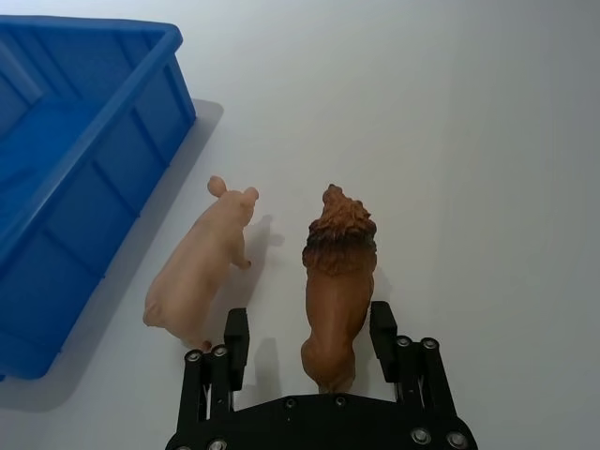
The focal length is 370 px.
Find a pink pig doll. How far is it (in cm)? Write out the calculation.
Location: (200, 272)
Opposite edges: (171, 333), (241, 191)
Size in the image = √((241 − 171)² + (333 − 191)²) = 158 px
Actual size ≈ 8.1 cm
Depth = focal length × actual size / size in the image = 370 × 8.1 / 158 = 19.0 cm
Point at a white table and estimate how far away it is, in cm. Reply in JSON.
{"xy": [449, 142], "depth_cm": 26.6}
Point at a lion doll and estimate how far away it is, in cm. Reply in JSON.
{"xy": [340, 268], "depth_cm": 16.5}
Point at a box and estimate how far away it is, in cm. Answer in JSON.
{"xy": [112, 159], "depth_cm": 21.7}
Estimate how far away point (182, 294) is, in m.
0.17
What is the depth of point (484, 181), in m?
0.24
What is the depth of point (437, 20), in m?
0.36
